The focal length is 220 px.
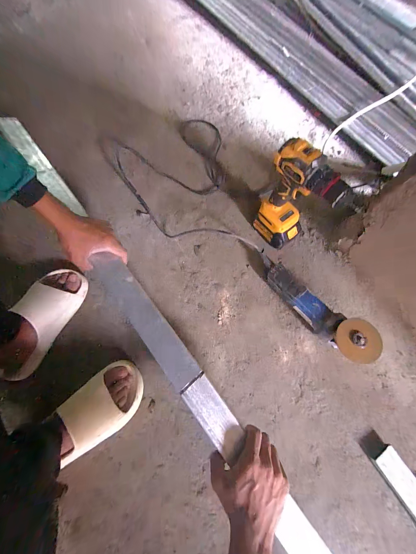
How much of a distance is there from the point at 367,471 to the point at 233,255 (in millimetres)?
533

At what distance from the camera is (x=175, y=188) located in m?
0.66

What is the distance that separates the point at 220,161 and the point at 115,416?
28.52 inches

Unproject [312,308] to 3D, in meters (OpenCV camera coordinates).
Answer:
(0.234, 0.071, 0.497)

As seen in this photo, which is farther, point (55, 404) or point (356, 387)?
point (356, 387)

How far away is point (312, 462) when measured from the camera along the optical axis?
1.485 feet

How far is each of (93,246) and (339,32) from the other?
98.5 centimetres

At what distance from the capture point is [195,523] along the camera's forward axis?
424mm

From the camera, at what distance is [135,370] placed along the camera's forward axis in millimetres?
487

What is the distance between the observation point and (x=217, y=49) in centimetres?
79.6

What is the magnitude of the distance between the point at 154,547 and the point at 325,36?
4.533ft

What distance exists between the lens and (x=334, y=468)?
44.8 centimetres

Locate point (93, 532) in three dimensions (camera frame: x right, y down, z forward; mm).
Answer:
(-215, 481, 418)

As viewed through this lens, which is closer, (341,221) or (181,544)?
(181,544)

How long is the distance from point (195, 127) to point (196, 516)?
99.3 centimetres

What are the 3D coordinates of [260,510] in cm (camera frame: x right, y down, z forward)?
(6.8, 30.3, 28.9)

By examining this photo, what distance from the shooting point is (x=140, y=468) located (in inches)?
17.83

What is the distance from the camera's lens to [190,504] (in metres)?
0.43

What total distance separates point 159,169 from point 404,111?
0.70 metres

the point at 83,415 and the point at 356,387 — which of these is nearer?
the point at 83,415

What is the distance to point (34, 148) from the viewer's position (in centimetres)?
51.9
